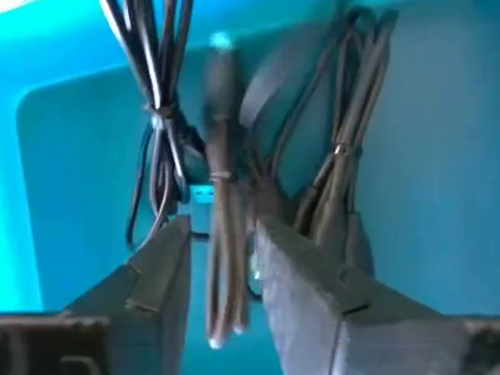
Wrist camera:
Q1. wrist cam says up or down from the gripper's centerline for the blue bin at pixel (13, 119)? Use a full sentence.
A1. For pointing at the blue bin, the required shift in the wrist image is up.

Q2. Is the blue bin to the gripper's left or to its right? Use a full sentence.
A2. Horizontally, the blue bin is offset from the gripper to the left.

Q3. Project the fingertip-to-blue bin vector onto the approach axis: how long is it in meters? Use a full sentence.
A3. Along the tool axis, the blue bin sits beyond the tool tip by 0.104 meters.

